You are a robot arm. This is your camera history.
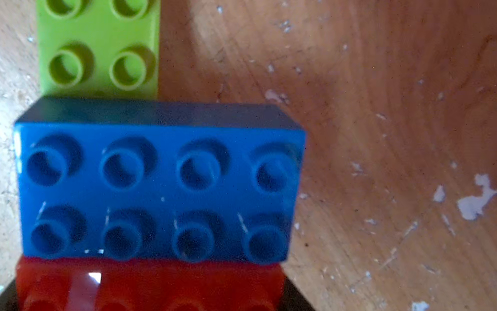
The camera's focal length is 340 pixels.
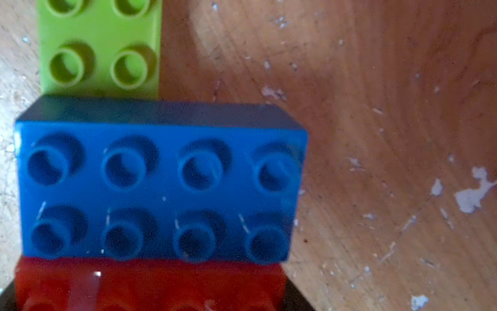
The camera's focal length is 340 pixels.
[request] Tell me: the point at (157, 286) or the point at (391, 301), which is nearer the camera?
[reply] point at (157, 286)
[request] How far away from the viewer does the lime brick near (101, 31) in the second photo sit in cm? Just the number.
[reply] 7.3
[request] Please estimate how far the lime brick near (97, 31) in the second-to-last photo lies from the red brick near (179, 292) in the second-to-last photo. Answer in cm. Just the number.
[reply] 5.9
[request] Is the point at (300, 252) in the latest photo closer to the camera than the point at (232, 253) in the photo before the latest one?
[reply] no
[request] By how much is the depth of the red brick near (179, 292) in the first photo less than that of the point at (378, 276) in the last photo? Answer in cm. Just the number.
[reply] 7.9
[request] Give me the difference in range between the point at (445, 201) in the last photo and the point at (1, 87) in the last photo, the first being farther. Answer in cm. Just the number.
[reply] 6.3
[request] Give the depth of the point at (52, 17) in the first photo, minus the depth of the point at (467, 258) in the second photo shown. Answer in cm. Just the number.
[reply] -9.4
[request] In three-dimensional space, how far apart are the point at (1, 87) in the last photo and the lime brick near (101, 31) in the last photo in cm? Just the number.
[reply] 4.4
